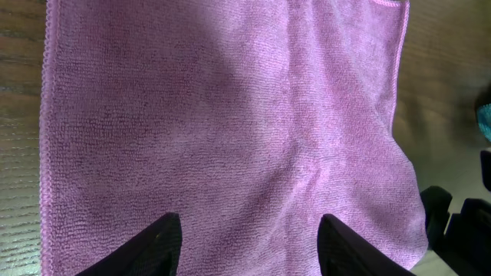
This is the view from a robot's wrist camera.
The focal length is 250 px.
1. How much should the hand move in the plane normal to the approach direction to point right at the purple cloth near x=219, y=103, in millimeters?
19 mm to the left, then 19 mm up.
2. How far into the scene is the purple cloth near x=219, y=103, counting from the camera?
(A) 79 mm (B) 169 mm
(B)
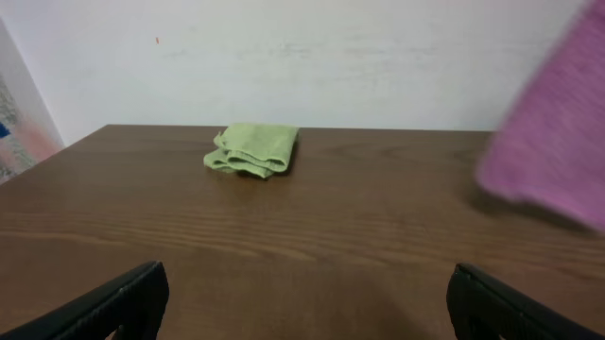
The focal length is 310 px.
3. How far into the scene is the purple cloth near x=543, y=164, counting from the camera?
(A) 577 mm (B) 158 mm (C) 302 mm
(C)
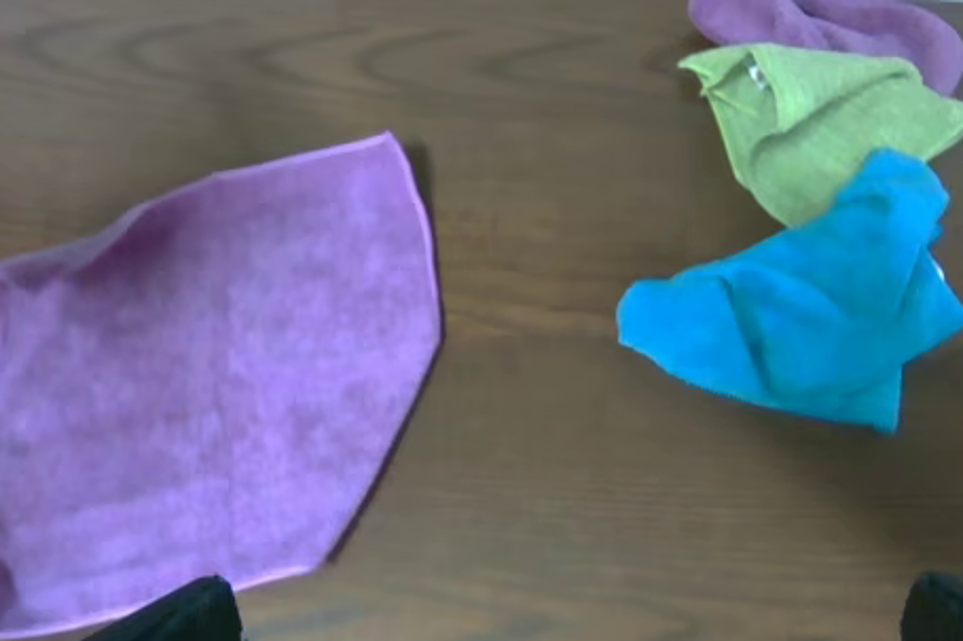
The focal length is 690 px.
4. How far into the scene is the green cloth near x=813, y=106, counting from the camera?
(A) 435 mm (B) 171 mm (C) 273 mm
(A)
